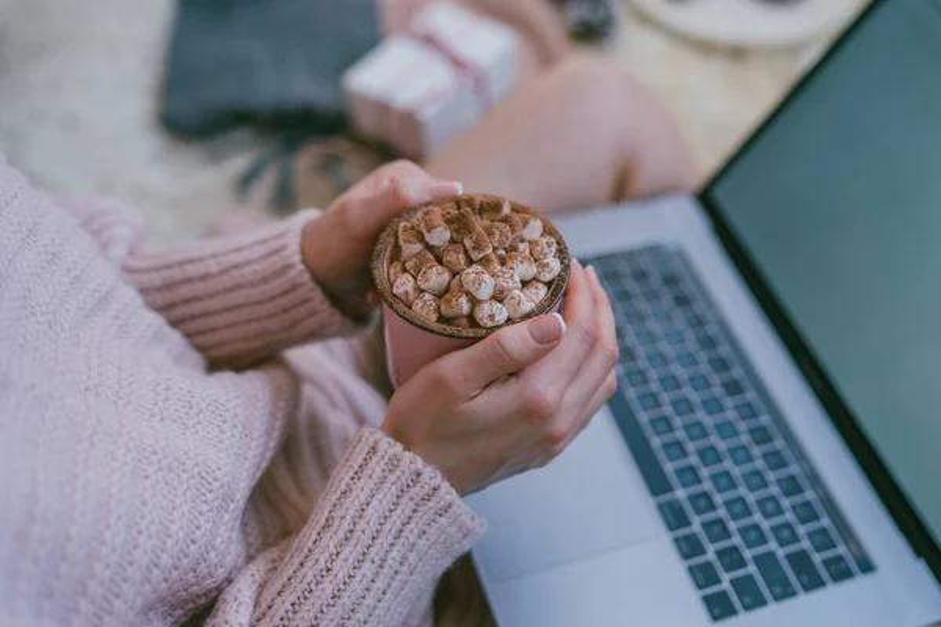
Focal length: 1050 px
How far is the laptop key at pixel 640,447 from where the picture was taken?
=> Around 63.0cm.
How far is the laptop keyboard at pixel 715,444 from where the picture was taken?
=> Around 63.7cm.
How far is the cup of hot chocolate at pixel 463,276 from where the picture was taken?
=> Around 49.0cm.
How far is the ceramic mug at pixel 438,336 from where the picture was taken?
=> Around 48.5cm.
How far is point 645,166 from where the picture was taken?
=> Around 76.5cm.
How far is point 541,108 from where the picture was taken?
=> Around 76.9cm.
